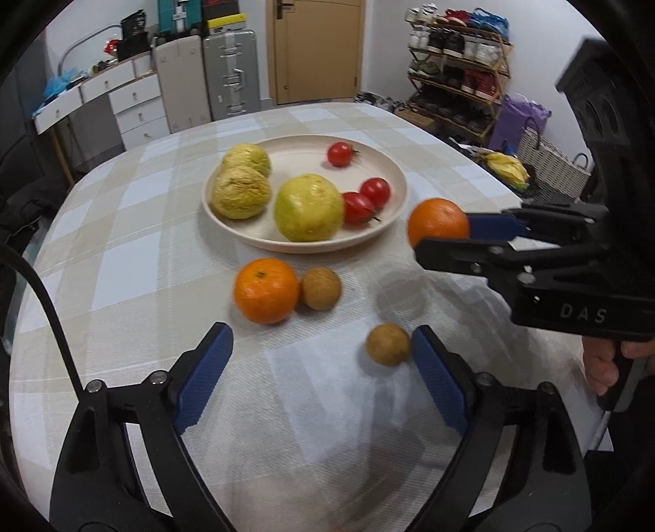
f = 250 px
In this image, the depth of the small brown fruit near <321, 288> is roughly 18.4 centimeters.
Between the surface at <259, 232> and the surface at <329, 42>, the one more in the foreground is the surface at <259, 232>.
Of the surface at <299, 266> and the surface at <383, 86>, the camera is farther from the surface at <383, 86>.
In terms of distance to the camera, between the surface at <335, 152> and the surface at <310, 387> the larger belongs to the surface at <335, 152>.
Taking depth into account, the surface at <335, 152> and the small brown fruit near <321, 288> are 22.6 centimeters apart.
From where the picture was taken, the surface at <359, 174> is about 32.8 centimeters away.
